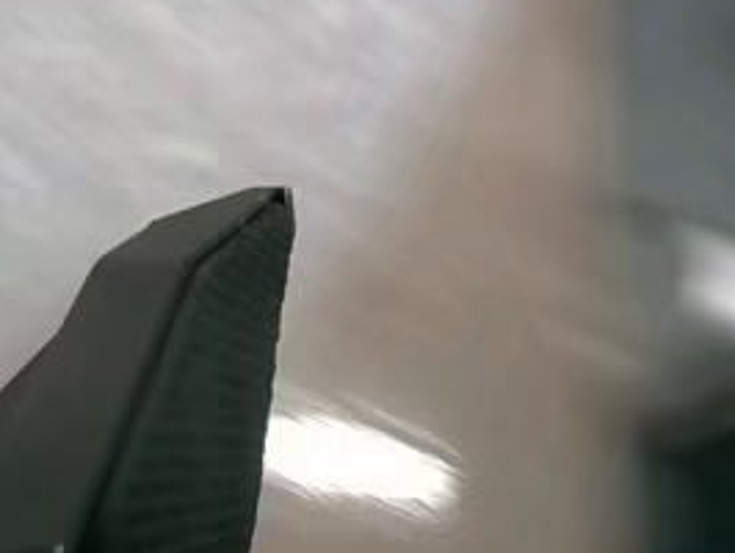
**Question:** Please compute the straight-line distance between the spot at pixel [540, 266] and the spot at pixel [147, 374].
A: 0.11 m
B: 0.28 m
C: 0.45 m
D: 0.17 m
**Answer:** D

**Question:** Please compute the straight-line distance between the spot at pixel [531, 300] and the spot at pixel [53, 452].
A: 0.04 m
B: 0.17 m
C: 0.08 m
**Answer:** B

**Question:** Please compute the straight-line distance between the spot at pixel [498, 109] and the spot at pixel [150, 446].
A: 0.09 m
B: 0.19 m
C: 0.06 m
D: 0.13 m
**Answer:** B

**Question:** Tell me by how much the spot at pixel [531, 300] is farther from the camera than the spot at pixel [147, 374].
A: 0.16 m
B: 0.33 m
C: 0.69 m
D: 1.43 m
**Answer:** A

